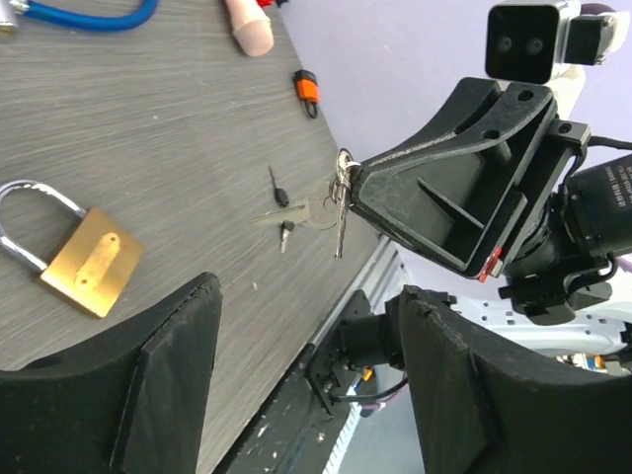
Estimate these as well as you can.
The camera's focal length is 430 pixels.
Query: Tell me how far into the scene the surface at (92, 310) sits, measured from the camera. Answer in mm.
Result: 291 mm or so.
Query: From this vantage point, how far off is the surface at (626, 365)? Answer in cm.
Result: Around 45.7 cm.
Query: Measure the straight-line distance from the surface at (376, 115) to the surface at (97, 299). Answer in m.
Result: I get 0.572 m.
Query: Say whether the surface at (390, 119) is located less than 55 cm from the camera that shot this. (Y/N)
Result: N
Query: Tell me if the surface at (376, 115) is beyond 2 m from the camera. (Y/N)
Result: N
